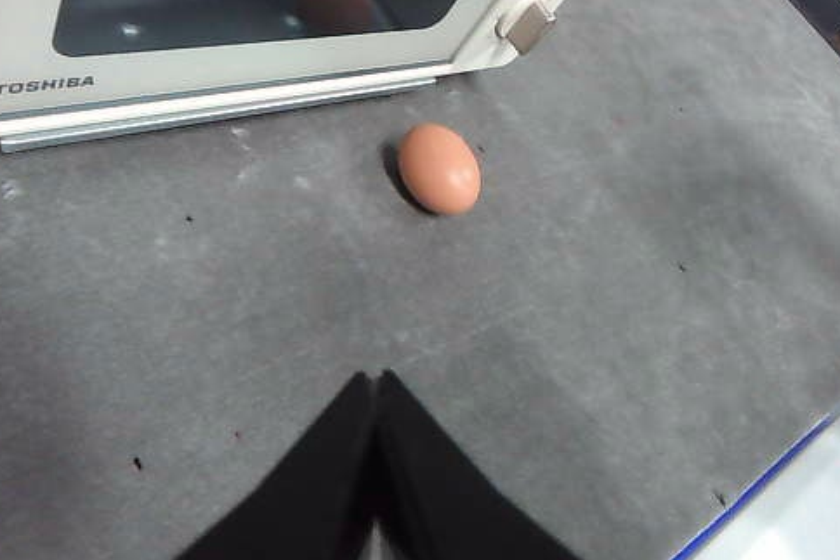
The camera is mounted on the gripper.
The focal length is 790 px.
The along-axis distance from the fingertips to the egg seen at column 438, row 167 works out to 32.4 cm.
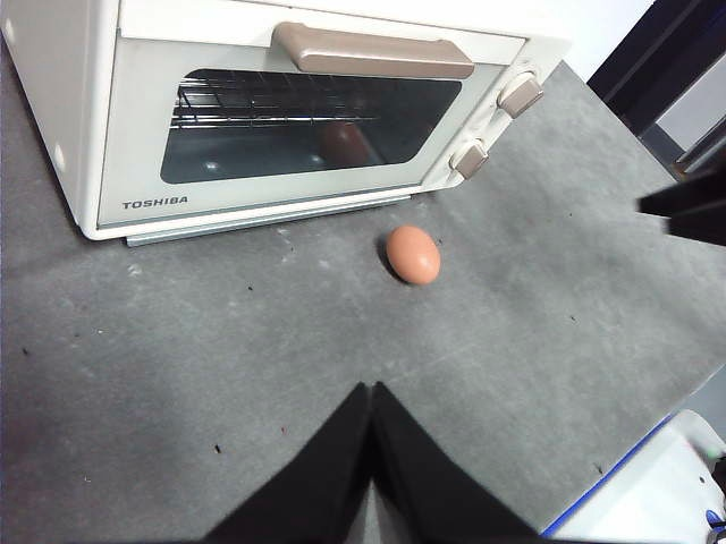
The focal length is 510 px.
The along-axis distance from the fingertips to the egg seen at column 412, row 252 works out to 32.4 cm.
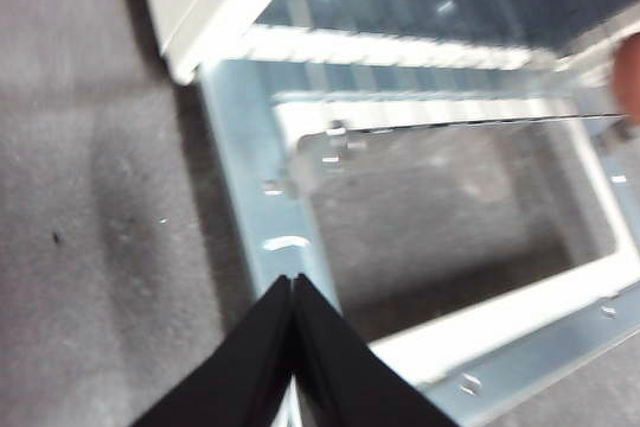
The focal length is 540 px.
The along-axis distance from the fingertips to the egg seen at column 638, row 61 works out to 19.6 cm.
